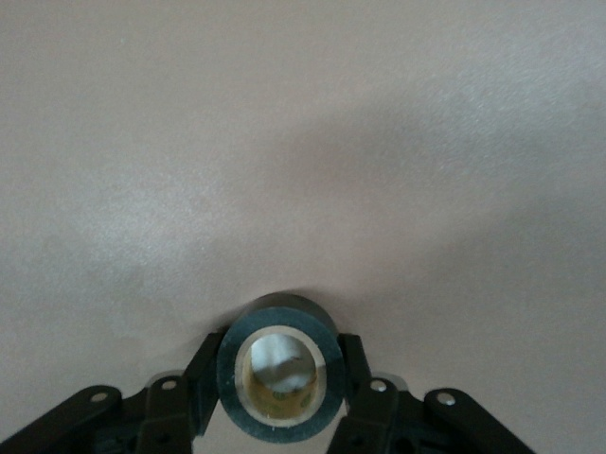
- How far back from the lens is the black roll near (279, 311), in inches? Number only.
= 5.4
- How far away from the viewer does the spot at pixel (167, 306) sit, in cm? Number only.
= 15.4
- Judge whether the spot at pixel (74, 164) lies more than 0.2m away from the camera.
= No.
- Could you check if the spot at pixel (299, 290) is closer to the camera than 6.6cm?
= No.
